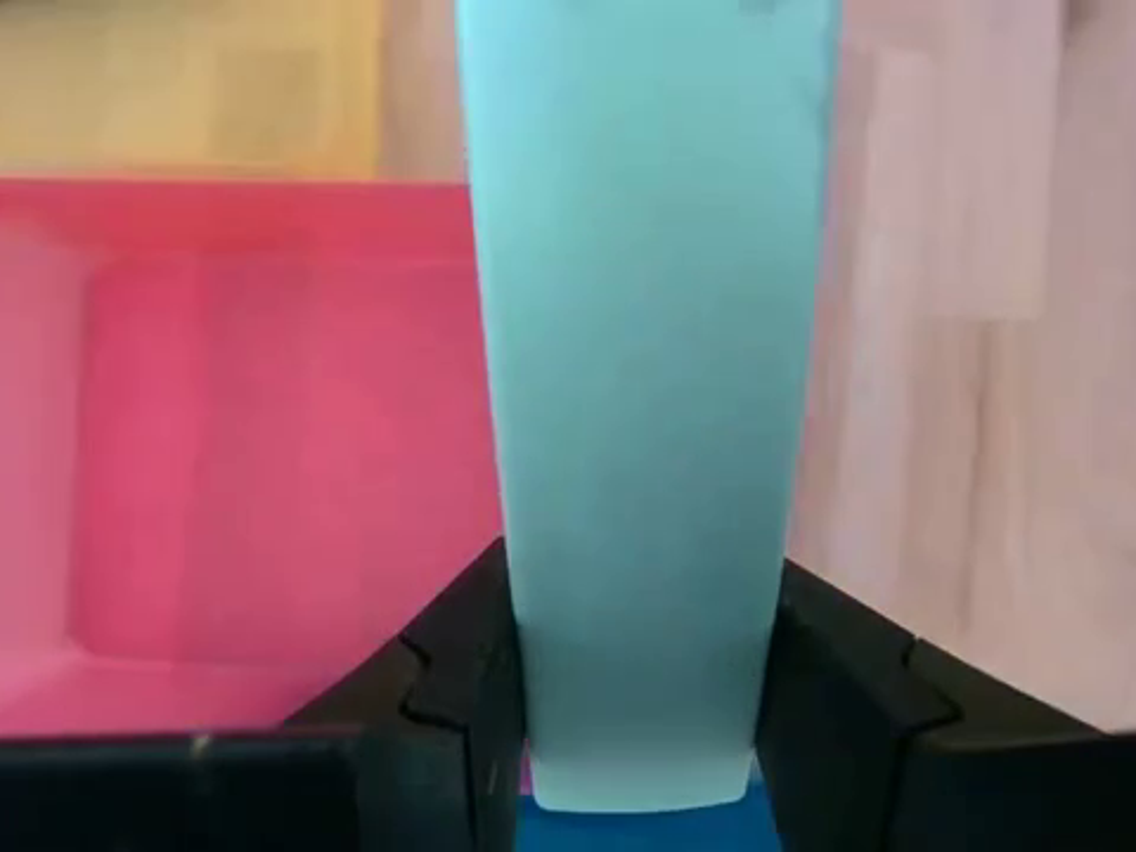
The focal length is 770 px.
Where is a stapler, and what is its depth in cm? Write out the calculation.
Pixel: (647, 377)
Edge pixels: (495, 426), (801, 426)
Size in pixels = 801 - 495 = 306 px
Actual size: about 2.9 cm
Depth = focal length * actual size / size in pixels = 770 * 2.9 / 306 = 7.3 cm
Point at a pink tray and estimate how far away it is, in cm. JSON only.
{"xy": [147, 450], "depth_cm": 31.4}
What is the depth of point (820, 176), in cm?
6.4
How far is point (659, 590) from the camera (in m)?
0.082
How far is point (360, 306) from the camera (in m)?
0.306
